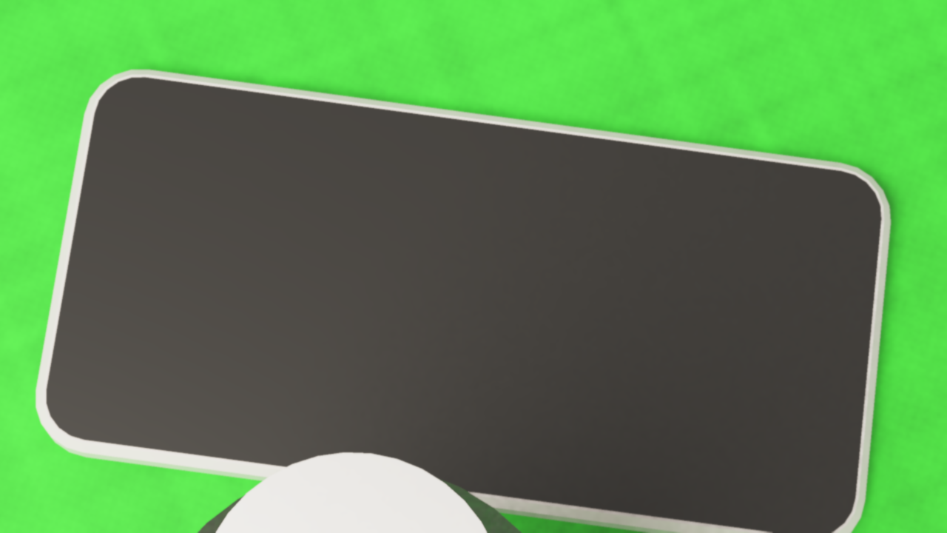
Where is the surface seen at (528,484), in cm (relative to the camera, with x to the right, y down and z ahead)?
(1.0, 4.1, 47.6)

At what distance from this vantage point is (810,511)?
0.476m

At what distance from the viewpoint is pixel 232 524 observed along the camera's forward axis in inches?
9.78

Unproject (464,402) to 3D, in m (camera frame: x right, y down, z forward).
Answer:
(-0.002, 0.025, 0.479)

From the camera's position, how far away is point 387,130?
0.492 meters

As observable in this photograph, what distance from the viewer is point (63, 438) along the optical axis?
1.560ft

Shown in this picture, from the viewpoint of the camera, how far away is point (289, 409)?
478 millimetres

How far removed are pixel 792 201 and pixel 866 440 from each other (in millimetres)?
48

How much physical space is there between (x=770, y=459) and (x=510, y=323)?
0.055 metres

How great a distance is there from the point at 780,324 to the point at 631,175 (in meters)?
0.040

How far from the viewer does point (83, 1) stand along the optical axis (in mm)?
504

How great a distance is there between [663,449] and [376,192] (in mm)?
73

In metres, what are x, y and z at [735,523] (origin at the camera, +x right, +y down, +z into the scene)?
(0.049, 0.048, 0.475)

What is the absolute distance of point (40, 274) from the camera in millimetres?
491

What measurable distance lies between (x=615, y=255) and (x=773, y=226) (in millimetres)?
31

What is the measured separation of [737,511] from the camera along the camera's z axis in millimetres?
476

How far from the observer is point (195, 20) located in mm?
504
